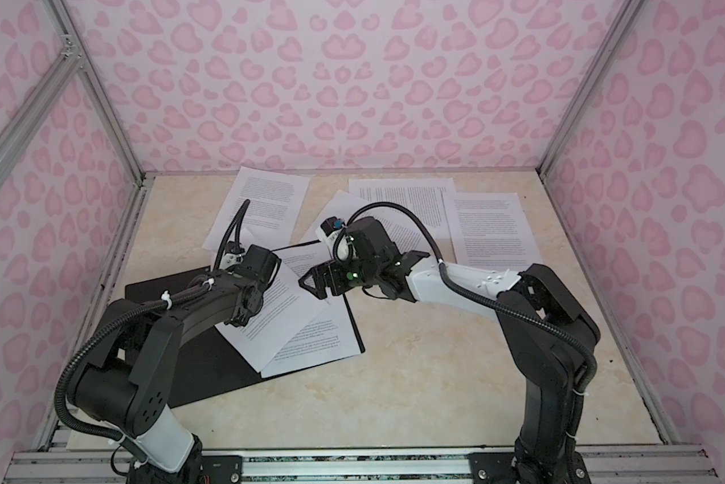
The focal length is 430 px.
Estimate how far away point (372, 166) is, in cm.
126.3
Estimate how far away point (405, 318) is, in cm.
95.2
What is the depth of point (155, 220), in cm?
114.3
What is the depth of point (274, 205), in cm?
116.2
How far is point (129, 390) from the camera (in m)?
0.458
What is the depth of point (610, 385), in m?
0.860
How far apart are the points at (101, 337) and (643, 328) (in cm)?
105.6
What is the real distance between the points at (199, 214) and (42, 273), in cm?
38.3
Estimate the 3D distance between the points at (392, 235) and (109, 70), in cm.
79.6
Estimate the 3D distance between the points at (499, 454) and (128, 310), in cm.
69.0
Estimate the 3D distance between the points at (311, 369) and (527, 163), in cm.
87.6
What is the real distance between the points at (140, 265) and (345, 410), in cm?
59.4
